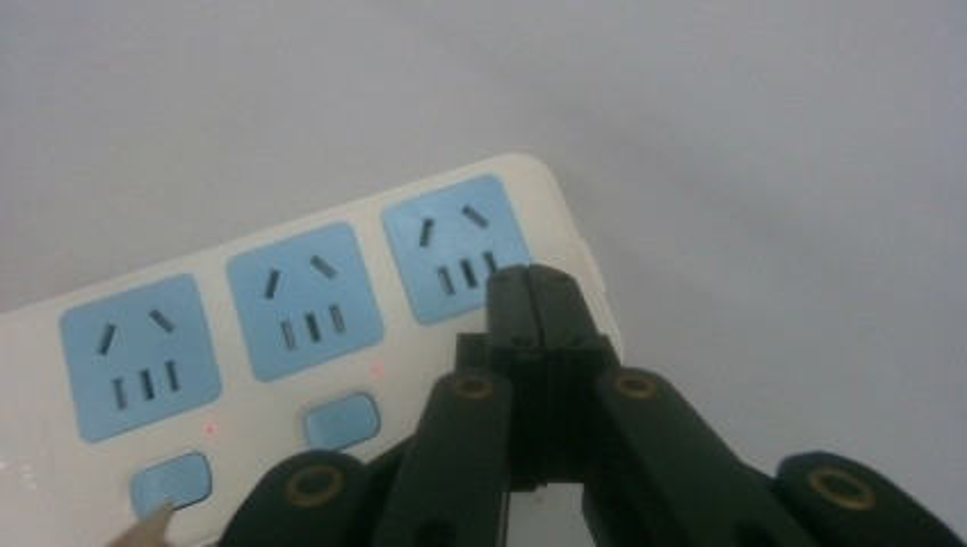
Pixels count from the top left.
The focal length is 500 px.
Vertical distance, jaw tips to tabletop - 47 mm
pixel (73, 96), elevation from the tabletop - 0 mm
